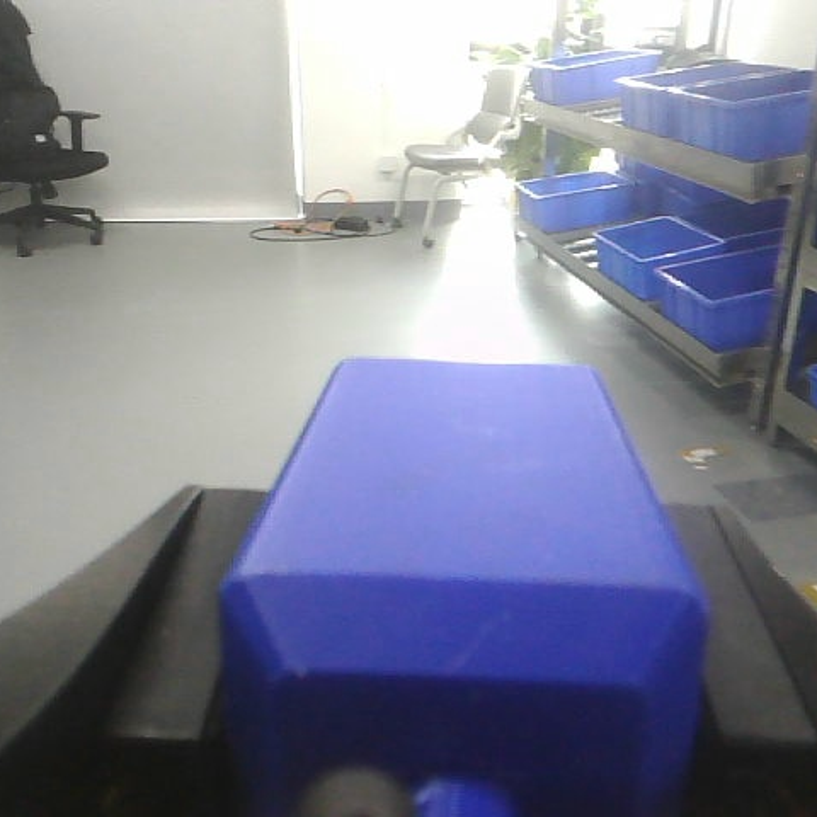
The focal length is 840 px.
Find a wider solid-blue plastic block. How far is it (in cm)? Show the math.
Pixel: (460, 594)
Endpoints: (223, 588), (698, 588)
Size in the image = 698 - 223 = 475 px
Actual size ≈ 4.1 cm
Depth = focal length · actual size / size in the image = 840 · 4.1 / 475 = 7.3 cm
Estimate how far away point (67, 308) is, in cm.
325.0
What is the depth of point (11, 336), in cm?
299.2
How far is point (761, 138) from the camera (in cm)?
226.4
